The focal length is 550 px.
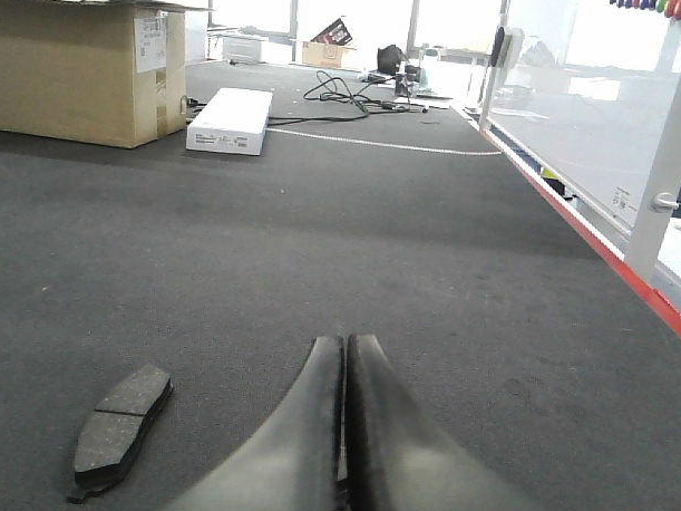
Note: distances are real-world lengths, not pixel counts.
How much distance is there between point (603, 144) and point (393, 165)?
15.26 inches

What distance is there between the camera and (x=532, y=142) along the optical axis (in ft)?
4.18

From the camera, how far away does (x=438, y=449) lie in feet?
0.27

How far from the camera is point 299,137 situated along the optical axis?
4.165ft

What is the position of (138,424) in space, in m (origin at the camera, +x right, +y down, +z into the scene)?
(-0.125, 0.105, 0.348)

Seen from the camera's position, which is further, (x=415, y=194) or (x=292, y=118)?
(x=292, y=118)

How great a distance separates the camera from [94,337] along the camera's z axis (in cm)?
44.9

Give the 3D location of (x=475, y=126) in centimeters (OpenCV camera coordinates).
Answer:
(42.5, -40.7, 172.6)

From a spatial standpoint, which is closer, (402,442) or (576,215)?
(402,442)

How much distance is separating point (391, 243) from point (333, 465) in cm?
63.6

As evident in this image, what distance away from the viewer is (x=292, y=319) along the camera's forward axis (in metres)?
0.50

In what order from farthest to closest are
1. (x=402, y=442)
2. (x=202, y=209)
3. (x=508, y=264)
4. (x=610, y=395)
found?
(x=202, y=209) > (x=508, y=264) > (x=610, y=395) > (x=402, y=442)

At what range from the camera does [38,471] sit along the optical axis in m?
0.32

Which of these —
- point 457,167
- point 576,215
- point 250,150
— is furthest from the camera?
point 457,167

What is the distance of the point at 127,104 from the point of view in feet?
3.17

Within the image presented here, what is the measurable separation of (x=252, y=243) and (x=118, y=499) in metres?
0.38

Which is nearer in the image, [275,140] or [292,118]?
[275,140]

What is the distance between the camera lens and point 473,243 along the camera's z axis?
740mm

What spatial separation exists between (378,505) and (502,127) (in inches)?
64.16

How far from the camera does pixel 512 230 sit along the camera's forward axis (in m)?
0.81

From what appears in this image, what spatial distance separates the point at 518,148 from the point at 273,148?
0.63 metres

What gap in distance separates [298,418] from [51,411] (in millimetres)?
343

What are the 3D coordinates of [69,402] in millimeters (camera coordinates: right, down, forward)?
(-182, 99, 378)
